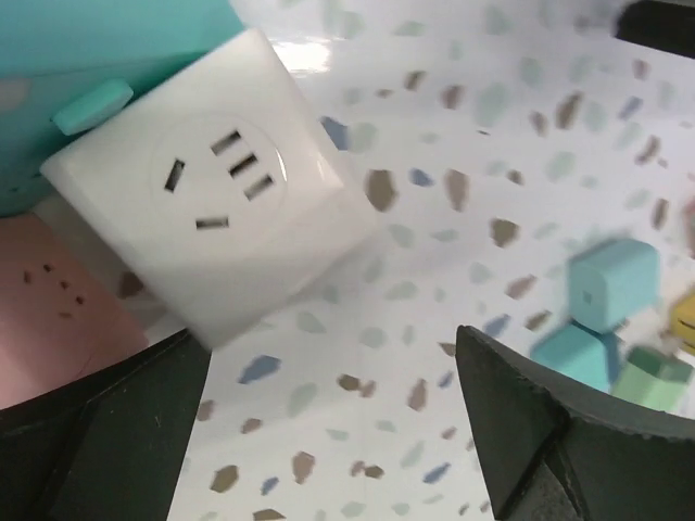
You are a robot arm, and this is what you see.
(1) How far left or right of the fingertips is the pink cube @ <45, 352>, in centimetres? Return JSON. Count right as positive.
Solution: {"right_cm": -6.6}
